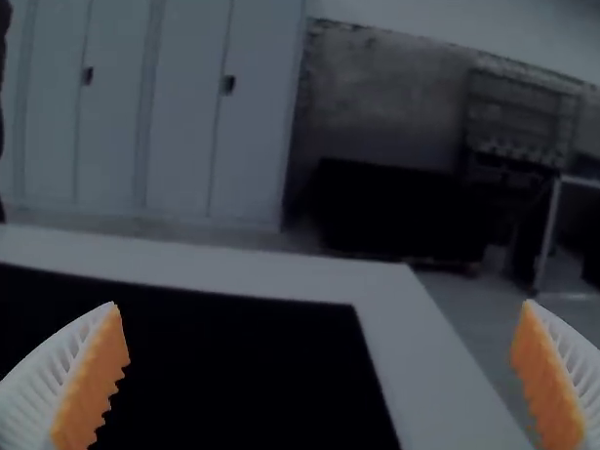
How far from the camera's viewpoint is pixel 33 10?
10.140ft

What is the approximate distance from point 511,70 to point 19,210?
396.3 cm

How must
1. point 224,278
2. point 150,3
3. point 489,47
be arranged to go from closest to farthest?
point 224,278, point 150,3, point 489,47

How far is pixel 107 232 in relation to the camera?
3255mm

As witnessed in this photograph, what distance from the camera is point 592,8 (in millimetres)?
3734

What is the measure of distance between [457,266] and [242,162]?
1583 mm

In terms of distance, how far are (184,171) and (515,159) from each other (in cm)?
244.3

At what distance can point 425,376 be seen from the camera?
0.76 meters

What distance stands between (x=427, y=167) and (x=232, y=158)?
1.55 metres

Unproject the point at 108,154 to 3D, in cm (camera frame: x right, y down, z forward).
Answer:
(-131.6, -48.5, 347.4)

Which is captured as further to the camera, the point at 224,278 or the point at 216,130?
the point at 216,130

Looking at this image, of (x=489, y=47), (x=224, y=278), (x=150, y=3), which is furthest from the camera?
(x=489, y=47)

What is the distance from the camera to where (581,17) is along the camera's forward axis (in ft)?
12.35

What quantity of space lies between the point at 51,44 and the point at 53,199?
1.14 metres

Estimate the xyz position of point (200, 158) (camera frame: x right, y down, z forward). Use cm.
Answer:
(-66.1, -44.1, 351.9)

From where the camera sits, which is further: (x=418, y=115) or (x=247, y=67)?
(x=418, y=115)

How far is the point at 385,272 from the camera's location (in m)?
1.17

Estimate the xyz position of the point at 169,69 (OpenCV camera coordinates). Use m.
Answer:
(-0.861, -1.019, 3.319)

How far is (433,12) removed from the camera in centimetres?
374.2

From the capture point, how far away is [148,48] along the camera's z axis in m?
3.26

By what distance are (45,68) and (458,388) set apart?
349.7 centimetres

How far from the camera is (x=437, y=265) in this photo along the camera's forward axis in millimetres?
3428

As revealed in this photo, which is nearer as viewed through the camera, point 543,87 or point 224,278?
point 224,278
